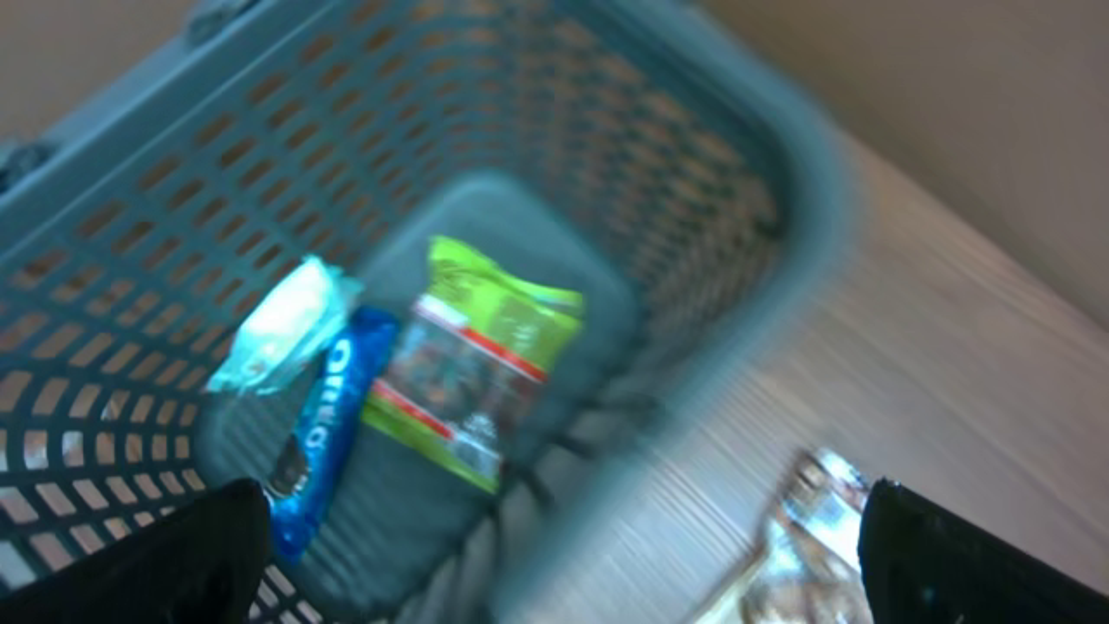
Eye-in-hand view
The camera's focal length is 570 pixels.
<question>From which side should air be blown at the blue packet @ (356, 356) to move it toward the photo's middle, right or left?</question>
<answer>Left</answer>
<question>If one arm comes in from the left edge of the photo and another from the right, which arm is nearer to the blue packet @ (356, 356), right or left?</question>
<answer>Left</answer>
